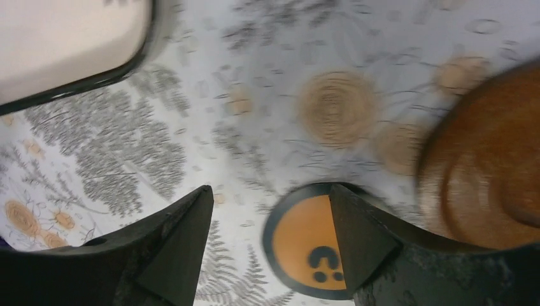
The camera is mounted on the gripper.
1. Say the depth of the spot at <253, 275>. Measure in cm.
19.9 centimeters
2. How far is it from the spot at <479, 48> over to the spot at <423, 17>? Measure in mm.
26 millimeters
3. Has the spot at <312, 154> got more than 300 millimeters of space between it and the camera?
No
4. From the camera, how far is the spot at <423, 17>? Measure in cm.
11.3 centimeters
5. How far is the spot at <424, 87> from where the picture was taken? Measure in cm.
12.3 centimeters
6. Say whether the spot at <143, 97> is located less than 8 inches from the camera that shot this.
Yes
